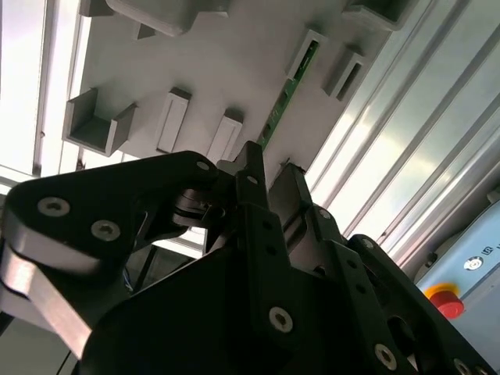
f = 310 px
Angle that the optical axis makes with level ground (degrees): 59
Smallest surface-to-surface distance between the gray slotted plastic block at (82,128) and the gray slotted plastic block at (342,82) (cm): 15.1
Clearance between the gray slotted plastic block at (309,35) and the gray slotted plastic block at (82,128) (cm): 12.3
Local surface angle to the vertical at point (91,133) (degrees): 6
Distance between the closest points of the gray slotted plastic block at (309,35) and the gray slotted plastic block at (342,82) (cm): 2.1
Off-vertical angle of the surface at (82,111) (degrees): 3
